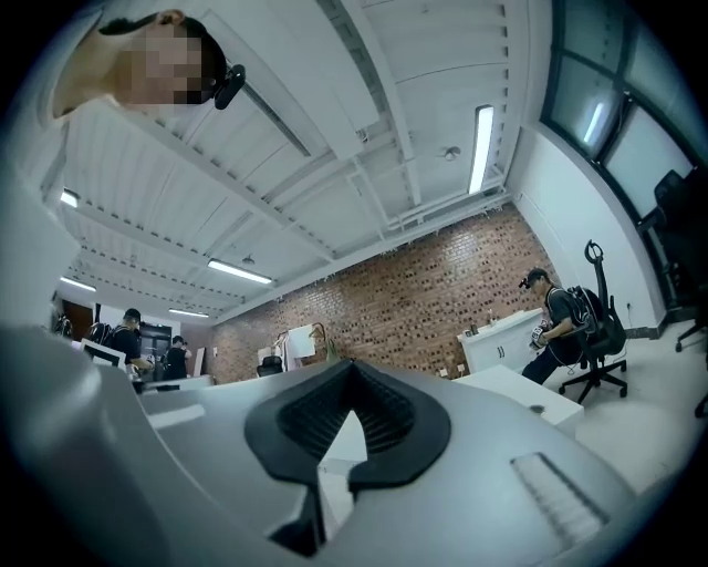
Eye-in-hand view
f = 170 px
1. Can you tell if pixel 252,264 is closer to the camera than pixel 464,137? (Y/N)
N
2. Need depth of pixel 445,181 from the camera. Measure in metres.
Depth: 2.09 metres.
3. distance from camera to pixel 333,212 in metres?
I'd say 2.34 metres.
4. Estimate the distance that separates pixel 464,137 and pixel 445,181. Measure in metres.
About 0.69 metres.
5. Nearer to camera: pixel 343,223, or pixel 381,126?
Pixel 381,126 sits closer.
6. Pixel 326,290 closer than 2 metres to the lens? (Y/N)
N
